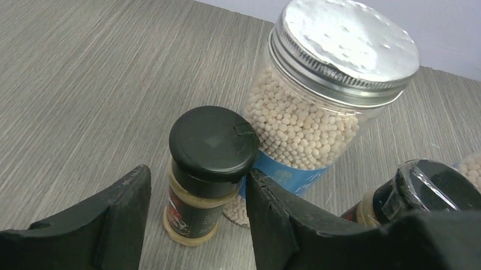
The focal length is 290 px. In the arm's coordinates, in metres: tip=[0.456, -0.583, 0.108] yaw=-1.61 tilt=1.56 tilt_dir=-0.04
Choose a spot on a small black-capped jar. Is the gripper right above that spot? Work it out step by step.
Small black-capped jar: pixel (213, 138)
Going straight down, the gripper lands at: (197, 171)
Error right in the image ≈ 0.005 m
Error up in the image ≈ -0.001 m
Image right, in the arm's axes = (cos(yaw), sin(yaw)) = (cos(-1.61), sin(-1.61)) = (-0.039, -0.999)
Image up, in the arm's axes = (-sin(yaw), cos(yaw)) = (0.999, -0.039)
Move = error right × image right + error up × image up = 0.005 × (-0.039, -0.999) + (-0.001) × (0.999, -0.039) = (-0.001, -0.005) m
Goal = tip + move = (0.456, -0.583) + (-0.001, -0.005) = (0.455, -0.588) m
Distance to move = √((-0.001)² + (-0.005)²) = 0.005 m
Lined up (within 0.02 m)? 0.005 < 0.02, so yes
